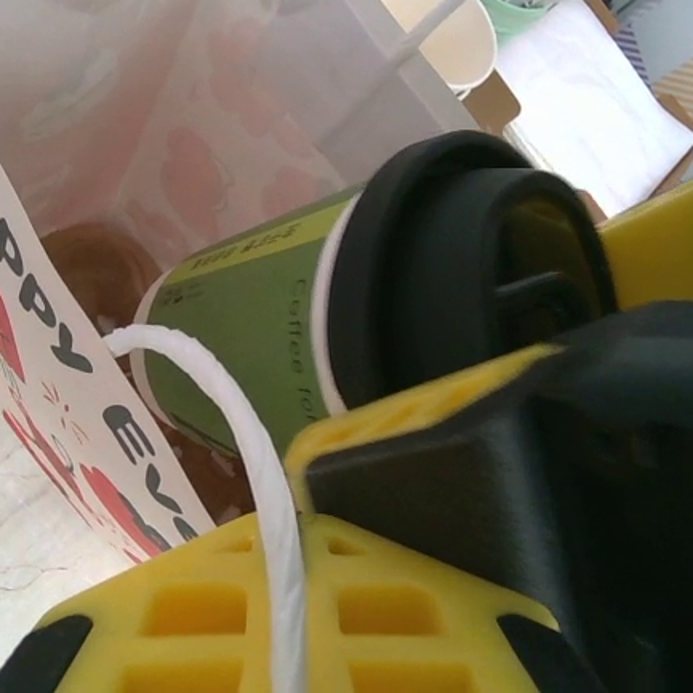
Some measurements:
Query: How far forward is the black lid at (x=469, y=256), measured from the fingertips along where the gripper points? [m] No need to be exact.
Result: 0.03 metres.
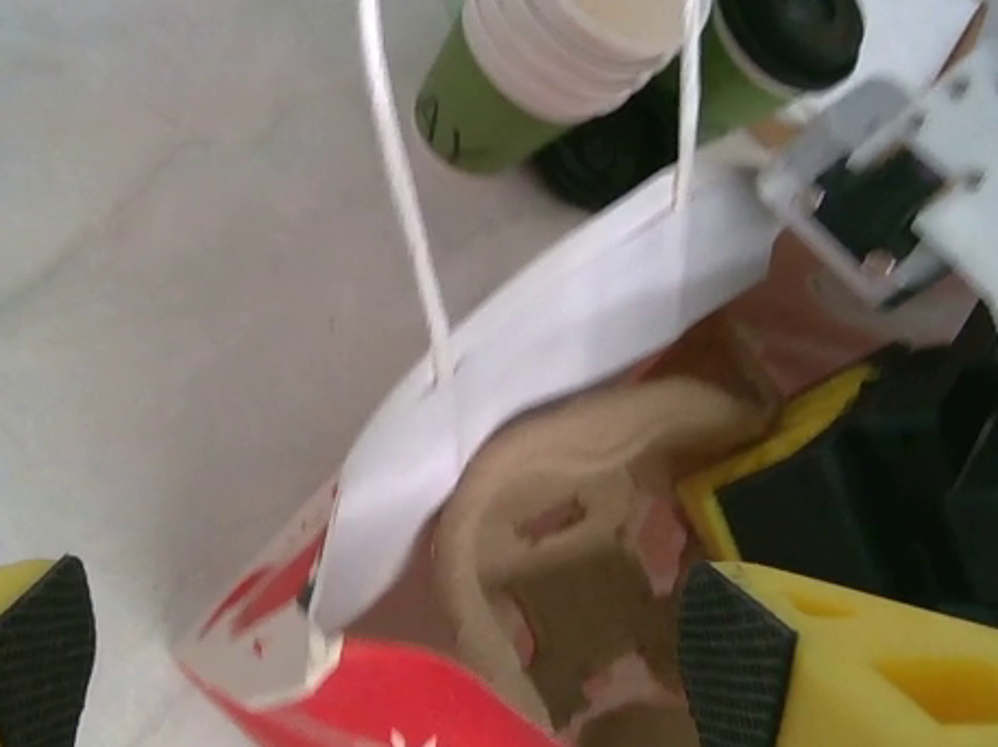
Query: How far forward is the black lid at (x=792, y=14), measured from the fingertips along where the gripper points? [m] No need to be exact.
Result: 0.38 metres.
